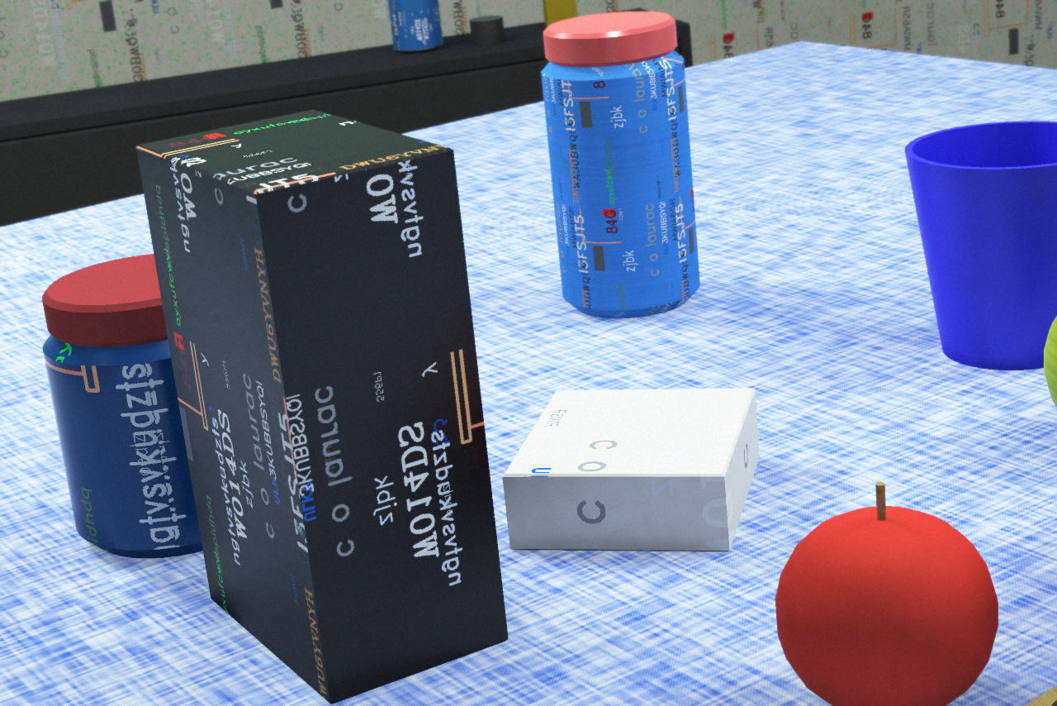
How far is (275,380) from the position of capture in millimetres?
530

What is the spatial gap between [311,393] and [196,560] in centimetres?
15.9

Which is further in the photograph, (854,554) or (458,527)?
(458,527)

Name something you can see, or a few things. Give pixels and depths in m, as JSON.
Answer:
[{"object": "jar", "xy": [620, 164], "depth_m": 0.853}]

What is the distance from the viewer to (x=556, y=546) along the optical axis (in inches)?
25.34

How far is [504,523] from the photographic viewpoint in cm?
67.1

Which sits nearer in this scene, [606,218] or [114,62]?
[606,218]

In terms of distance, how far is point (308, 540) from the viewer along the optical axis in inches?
21.27

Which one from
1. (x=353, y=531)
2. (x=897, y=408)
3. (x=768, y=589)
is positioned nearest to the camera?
(x=353, y=531)

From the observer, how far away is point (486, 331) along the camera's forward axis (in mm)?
885

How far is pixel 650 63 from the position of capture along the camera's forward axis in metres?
0.85

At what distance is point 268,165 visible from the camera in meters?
0.54

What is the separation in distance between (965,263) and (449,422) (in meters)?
0.28

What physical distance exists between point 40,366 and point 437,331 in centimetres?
40.9

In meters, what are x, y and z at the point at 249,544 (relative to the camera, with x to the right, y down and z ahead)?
(-0.086, 0.059, 0.584)

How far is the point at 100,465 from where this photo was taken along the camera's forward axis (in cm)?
65.8

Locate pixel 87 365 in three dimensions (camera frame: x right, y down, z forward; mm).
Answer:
(-149, 4, 646)

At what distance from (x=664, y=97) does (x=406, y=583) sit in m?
0.36
